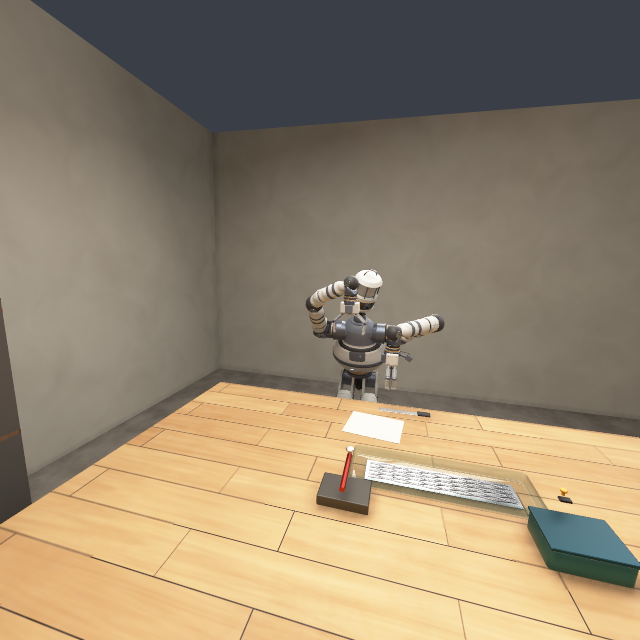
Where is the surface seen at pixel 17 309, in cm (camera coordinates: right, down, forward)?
(-181.1, -6.3, 183.2)

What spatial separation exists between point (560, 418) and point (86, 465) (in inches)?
157.27

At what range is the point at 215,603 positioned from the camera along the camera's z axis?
57.9 cm

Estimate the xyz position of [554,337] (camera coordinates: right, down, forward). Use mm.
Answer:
(2324, 173, 3033)

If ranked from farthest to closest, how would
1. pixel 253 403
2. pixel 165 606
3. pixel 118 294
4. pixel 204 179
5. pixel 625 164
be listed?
pixel 204 179, pixel 625 164, pixel 118 294, pixel 253 403, pixel 165 606

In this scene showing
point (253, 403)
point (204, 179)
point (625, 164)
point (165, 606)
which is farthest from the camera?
point (204, 179)

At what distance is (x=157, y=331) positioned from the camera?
2936 mm

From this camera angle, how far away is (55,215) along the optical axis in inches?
78.61

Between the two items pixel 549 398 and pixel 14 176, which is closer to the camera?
pixel 14 176

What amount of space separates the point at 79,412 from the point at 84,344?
50.1 centimetres

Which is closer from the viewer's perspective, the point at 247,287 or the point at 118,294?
the point at 118,294

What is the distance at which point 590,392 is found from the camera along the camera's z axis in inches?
119.52

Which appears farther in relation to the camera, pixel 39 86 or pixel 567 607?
pixel 39 86

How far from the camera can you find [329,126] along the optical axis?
3218 millimetres

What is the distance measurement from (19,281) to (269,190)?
2.403m

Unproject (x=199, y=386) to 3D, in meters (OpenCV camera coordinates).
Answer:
(-1.354, 0.747, 3.438)

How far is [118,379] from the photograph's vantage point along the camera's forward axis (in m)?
2.551

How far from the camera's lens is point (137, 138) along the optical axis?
2562mm

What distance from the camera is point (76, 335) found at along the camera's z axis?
2.186 metres

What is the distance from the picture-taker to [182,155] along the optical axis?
10.149 feet

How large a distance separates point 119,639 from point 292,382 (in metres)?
3.126

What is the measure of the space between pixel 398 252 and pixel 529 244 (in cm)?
122.5

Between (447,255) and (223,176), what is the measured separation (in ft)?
8.805
